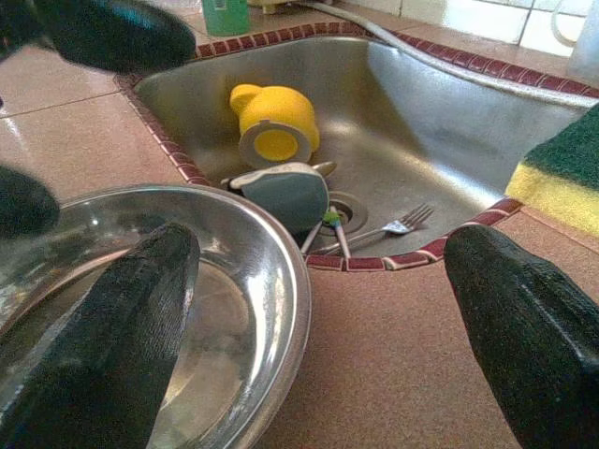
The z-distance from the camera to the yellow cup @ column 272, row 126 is 467 mm.
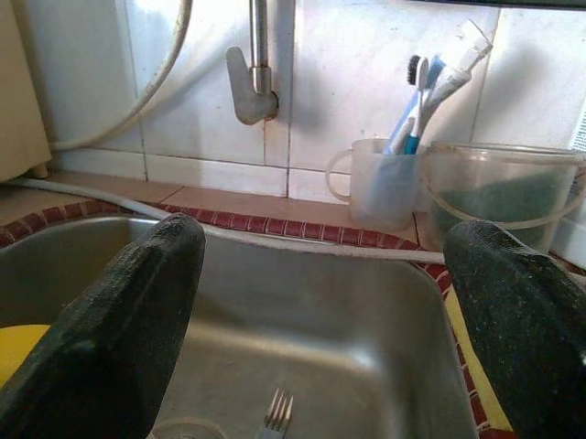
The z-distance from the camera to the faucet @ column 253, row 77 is 358 mm.
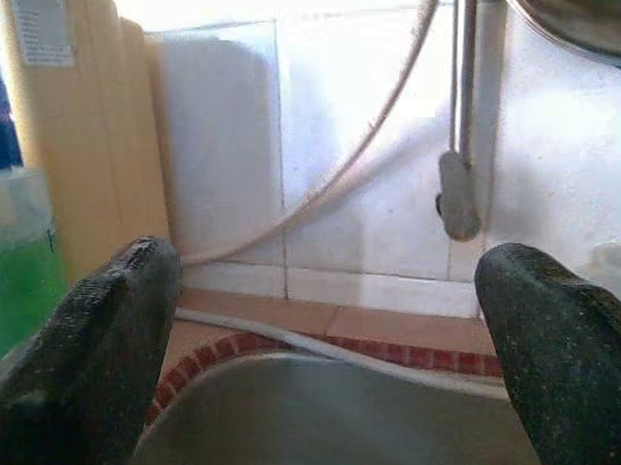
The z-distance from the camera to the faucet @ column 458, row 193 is 331 mm.
